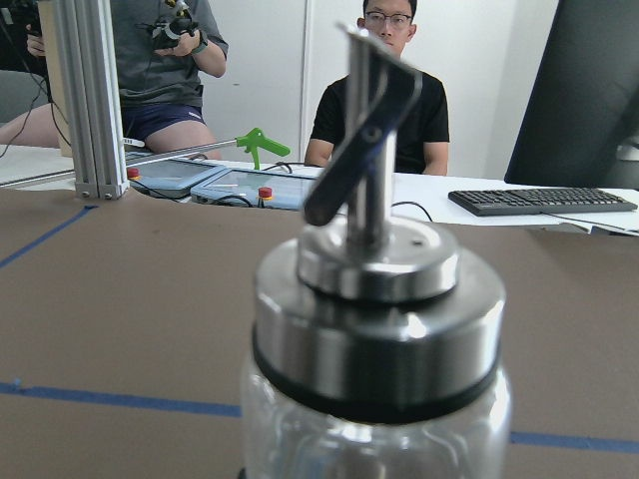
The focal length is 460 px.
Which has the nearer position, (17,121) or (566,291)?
(566,291)

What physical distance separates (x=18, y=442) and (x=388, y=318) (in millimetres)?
247

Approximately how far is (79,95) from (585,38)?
2.293ft

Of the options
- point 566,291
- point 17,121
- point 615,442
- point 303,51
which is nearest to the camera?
point 615,442

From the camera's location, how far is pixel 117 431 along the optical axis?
0.929 feet

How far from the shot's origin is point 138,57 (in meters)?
1.558

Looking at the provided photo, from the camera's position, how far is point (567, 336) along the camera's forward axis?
41.3 cm

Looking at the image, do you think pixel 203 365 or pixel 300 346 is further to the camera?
pixel 203 365

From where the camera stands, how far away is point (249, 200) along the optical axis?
3.086ft

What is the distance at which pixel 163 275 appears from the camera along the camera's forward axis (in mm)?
471

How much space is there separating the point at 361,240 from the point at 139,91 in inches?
62.97

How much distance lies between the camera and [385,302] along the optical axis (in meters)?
0.166

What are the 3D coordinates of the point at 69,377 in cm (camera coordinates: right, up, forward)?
(-17.7, -9.9, 32.5)

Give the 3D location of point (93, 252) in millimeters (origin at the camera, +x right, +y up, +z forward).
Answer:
(-251, -17, 511)

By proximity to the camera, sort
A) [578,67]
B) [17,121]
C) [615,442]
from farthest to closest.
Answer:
1. [17,121]
2. [578,67]
3. [615,442]

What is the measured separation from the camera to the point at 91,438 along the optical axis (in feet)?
0.909

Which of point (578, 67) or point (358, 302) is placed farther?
point (578, 67)

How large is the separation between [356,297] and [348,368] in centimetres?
2.5

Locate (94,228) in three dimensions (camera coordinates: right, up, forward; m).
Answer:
(-0.282, 0.012, 0.576)

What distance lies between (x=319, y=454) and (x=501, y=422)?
0.094 metres

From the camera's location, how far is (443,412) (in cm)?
16.8

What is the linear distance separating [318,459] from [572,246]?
0.562 m

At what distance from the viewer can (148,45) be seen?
1564 mm
